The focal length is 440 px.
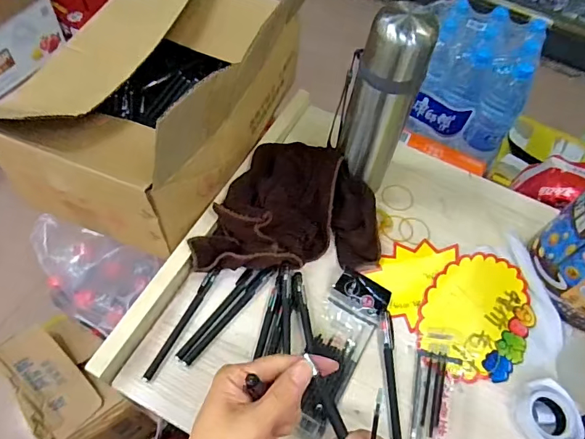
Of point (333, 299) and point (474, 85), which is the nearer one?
point (333, 299)

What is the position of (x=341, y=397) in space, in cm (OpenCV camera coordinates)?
(4.9, 18.0, 44.4)

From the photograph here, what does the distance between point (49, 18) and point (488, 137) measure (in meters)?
1.207

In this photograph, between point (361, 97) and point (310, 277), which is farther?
point (310, 277)

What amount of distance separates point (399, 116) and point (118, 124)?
0.329 m

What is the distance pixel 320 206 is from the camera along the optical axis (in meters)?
0.512

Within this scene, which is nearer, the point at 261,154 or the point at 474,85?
the point at 261,154

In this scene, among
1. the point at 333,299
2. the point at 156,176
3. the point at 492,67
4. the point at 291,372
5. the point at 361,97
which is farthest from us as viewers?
the point at 492,67

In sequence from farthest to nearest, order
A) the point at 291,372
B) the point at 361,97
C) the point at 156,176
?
the point at 361,97 → the point at 156,176 → the point at 291,372

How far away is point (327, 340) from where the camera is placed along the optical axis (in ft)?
1.538

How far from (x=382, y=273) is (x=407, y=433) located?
0.170 metres

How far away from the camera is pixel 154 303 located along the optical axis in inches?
17.93

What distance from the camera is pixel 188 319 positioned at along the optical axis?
18.41 inches

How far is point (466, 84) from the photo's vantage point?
0.947 meters

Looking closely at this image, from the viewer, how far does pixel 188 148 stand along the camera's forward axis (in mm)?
423

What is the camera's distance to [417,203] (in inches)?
22.48

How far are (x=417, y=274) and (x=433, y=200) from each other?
0.115 m

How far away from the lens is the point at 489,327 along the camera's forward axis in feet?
1.593

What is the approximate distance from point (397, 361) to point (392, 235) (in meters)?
0.152

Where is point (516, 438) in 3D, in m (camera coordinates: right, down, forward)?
(0.219, 0.214, 0.430)

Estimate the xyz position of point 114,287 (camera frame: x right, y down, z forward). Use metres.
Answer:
(-0.269, 0.102, 0.665)

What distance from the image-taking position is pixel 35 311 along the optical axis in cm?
114.7

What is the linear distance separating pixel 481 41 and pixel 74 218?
862mm
